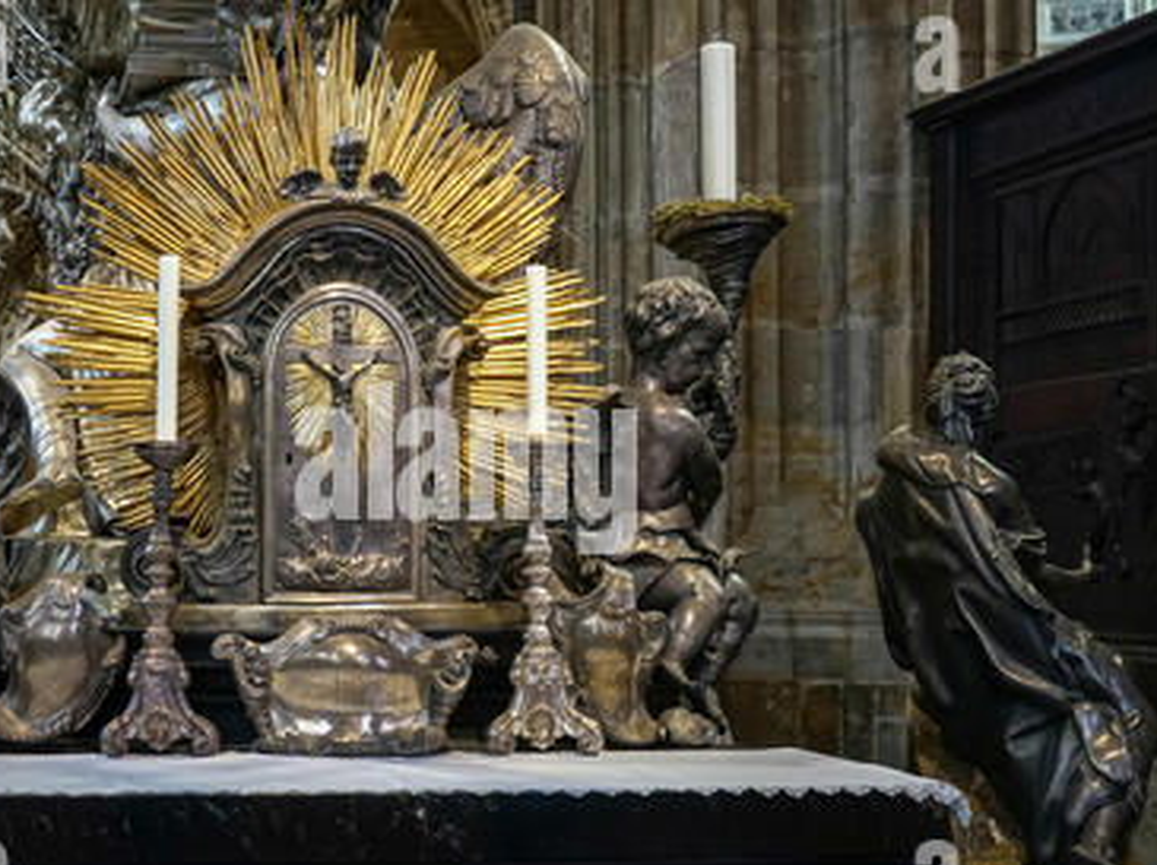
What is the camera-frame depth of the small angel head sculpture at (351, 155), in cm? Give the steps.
Opposite edges: (349, 128), (349, 190)
Real size parallel to the image plane ≈ 12.4 cm
Size in pixels = 190 - 128 = 62 px
Focal length ≈ 1970 px
Distance from the camera = focal length · real size / size in pixels = 1970 · 12.4 / 62 = 394.0 cm
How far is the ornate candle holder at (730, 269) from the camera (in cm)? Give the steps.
Opposite edges: (650, 218), (792, 218)
Real size parallel to the image plane ≈ 29.6 cm
Size in pixels = 792 - 650 = 142 px
Distance from the camera = focal length · real size / size in pixels = 1970 · 29.6 / 142 = 410.6 cm
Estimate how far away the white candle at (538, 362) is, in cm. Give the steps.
Opposite edges: (536, 263), (537, 437)
Real size parallel to the image plane ≈ 31.3 cm
Size in pixels = √((537 - 536)² + (437 - 263)²) = 174 px
Distance from the camera = focal length · real size / size in pixels = 1970 · 31.3 / 174 = 354.4 cm
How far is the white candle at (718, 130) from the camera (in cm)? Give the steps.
Opposite edges: (717, 39), (717, 200)
Real size parallel to the image plane ≈ 33.3 cm
Size in pixels = 200 - 39 = 161 px
Distance from the camera = focal length · real size / size in pixels = 1970 · 33.3 / 161 = 407.5 cm
